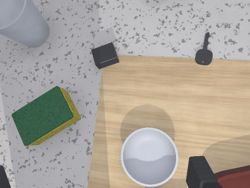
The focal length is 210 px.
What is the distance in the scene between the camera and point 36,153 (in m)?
0.371

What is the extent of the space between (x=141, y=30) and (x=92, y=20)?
0.316 ft

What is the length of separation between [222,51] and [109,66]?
190 mm

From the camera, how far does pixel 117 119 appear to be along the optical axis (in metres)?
0.360

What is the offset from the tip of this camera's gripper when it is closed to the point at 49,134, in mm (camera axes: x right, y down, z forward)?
(-112, 30, 250)

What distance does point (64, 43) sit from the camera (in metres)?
0.404

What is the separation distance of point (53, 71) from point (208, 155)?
30.0cm

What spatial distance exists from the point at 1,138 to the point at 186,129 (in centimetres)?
32.6

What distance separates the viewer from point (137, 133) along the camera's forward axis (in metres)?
0.331

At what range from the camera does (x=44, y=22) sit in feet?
1.276

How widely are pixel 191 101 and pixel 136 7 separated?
198 millimetres

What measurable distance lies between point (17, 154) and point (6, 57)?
7.45 inches

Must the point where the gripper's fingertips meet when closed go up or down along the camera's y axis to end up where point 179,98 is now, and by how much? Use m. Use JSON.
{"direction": "up", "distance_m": 0.031}

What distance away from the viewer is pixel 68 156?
0.361 m

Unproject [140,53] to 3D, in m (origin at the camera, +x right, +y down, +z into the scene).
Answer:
(0.028, -0.072, 0.377)

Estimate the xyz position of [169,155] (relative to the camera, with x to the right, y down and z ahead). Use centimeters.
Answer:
(6.7, 9.3, 32.7)

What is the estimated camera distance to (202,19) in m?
0.372

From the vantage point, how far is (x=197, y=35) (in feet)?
1.207

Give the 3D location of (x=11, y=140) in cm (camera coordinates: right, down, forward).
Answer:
(-20.4, 8.4, 38.2)

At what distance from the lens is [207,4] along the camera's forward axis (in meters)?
0.376
